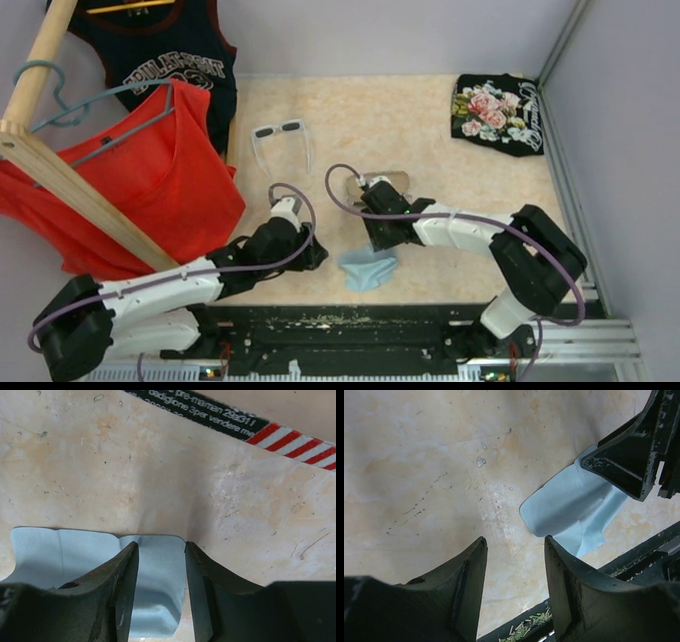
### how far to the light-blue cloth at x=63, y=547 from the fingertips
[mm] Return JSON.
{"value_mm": 77}

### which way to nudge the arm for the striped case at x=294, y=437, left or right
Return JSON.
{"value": "right"}

